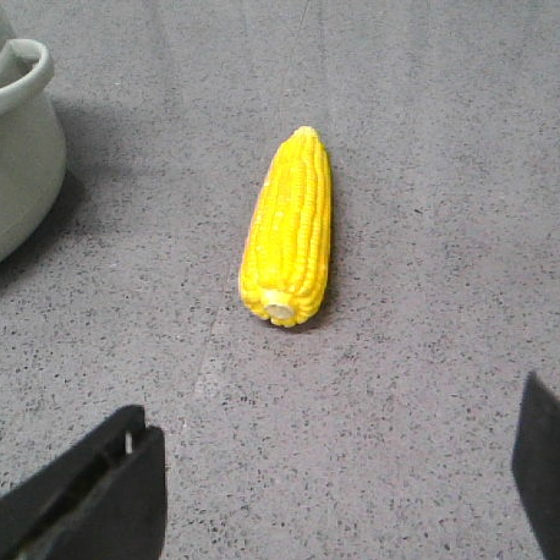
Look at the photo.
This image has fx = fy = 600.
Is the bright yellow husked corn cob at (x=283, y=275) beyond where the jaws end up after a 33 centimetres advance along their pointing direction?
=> no
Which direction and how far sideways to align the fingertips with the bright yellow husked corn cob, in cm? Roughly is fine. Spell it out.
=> three centimetres left
